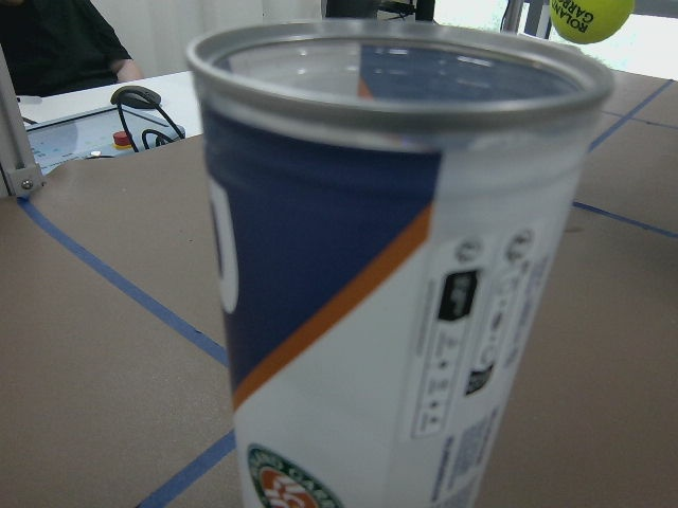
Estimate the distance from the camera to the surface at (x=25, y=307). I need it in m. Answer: From where the picture was taken, the surface at (x=25, y=307) is about 0.349 m away.
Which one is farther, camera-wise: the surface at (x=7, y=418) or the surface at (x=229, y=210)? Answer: Given the surface at (x=7, y=418) and the surface at (x=229, y=210), the farther one from the lens is the surface at (x=7, y=418).
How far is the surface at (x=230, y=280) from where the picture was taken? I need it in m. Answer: From the lens, the surface at (x=230, y=280) is about 0.096 m away.
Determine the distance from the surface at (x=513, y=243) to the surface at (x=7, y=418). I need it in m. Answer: The vector from the surface at (x=513, y=243) to the surface at (x=7, y=418) has a length of 0.291 m.
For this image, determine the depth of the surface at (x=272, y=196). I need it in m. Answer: The depth of the surface at (x=272, y=196) is 0.076 m.
